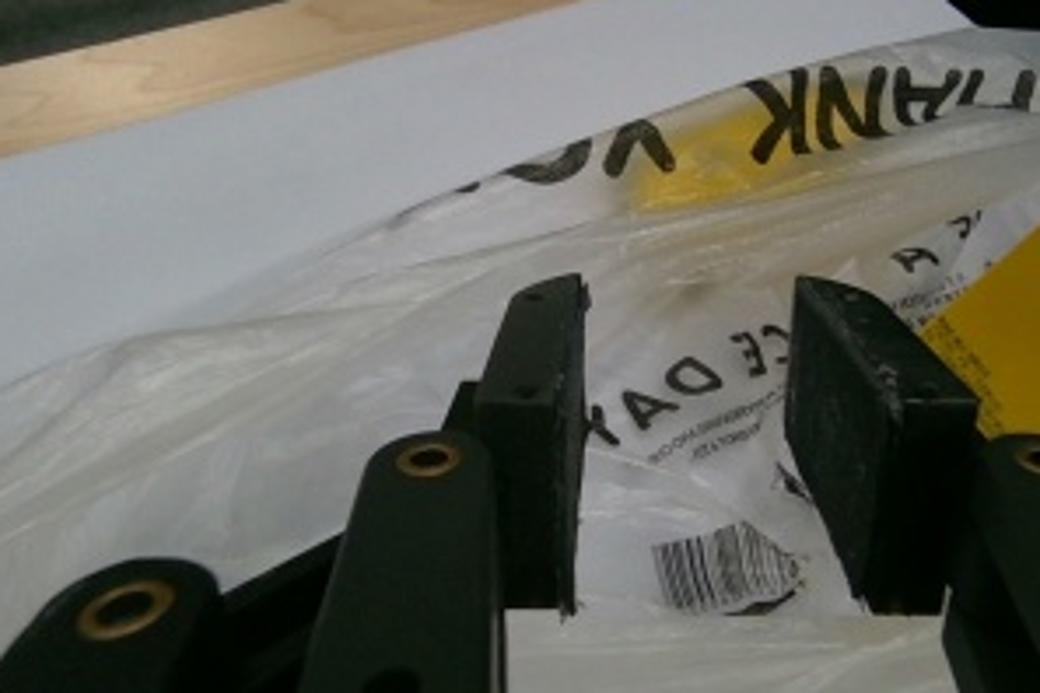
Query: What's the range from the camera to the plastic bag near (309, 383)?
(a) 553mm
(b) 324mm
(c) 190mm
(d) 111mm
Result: (c)
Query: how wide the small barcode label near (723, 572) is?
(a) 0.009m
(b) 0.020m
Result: (b)
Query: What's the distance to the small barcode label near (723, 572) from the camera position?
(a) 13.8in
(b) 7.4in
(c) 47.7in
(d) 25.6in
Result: (b)
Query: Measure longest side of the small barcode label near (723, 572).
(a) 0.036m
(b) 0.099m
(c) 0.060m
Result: (a)
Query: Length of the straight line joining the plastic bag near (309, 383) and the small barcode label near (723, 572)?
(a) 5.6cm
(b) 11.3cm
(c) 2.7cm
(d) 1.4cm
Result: (b)
